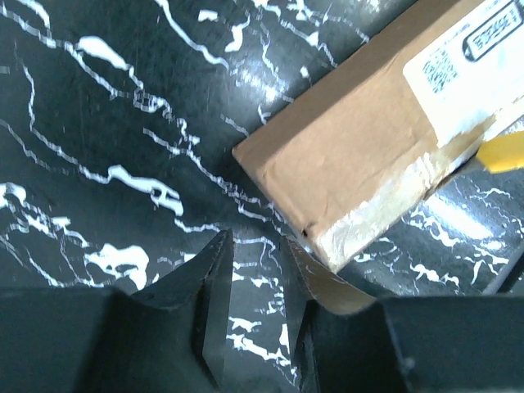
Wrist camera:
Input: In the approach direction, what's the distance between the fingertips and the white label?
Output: The white label is 6.3 cm ahead.
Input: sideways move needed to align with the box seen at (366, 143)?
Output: Just about 5.0 cm to the right.
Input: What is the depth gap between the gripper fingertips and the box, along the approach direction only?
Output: 3.6 cm ahead.
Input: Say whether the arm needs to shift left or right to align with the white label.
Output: That's right.
